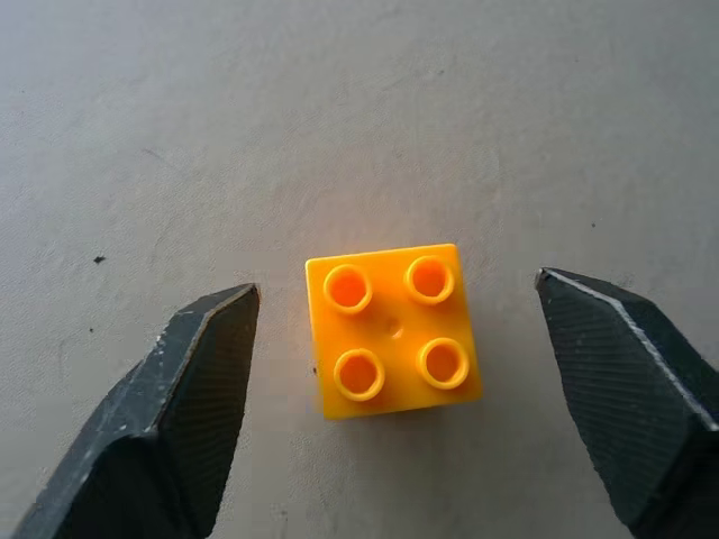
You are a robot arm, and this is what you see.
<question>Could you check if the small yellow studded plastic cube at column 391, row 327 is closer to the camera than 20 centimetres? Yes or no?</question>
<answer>Yes</answer>
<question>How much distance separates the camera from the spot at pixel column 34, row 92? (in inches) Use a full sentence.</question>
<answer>From the viewpoint of this photo, the spot at pixel column 34, row 92 is 5.4 inches away.</answer>
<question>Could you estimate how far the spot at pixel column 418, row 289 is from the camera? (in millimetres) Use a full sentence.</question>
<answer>The camera is separated from the spot at pixel column 418, row 289 by 95 millimetres.</answer>
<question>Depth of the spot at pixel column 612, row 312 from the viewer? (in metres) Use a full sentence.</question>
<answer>Relative to the camera, the spot at pixel column 612, row 312 sits at a depth of 0.075 metres.</answer>
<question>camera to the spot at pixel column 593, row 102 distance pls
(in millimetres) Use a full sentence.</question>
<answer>The depth of the spot at pixel column 593, row 102 is 145 millimetres.</answer>
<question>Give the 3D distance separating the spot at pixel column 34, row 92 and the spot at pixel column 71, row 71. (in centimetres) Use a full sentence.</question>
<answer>Measured point to point, the spot at pixel column 34, row 92 and the spot at pixel column 71, row 71 are 1.3 centimetres apart.</answer>
